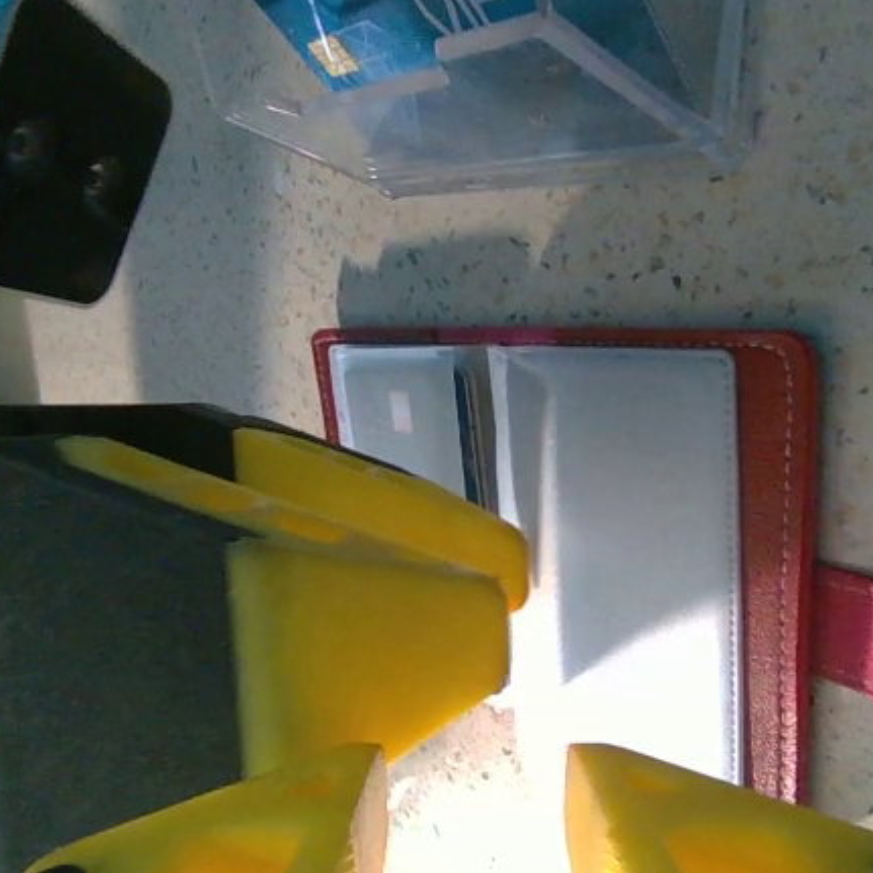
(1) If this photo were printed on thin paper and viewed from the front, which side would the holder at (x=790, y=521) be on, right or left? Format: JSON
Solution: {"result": "right"}
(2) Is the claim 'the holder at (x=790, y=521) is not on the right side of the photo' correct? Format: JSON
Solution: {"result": "no"}
